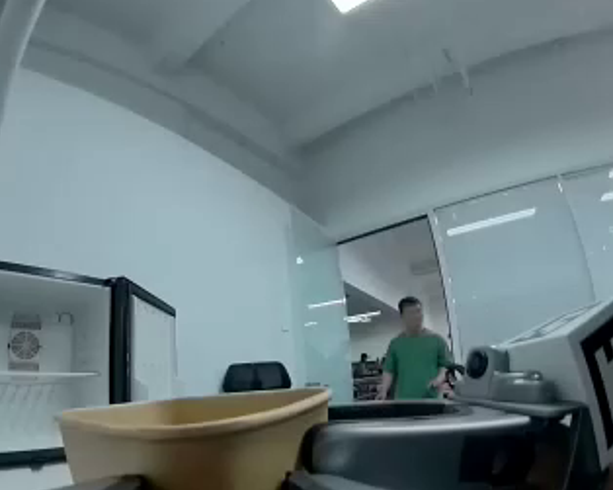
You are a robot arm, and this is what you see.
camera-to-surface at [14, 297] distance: 53.9 centimetres
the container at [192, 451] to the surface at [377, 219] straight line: 298.1 centimetres
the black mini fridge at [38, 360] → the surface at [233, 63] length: 268.5 centimetres
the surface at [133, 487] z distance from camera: 5.5 centimetres
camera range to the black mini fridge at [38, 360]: 55.2 centimetres
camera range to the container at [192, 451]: 6.5 centimetres
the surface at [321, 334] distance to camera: 240.3 centimetres
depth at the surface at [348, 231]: 302.4 centimetres
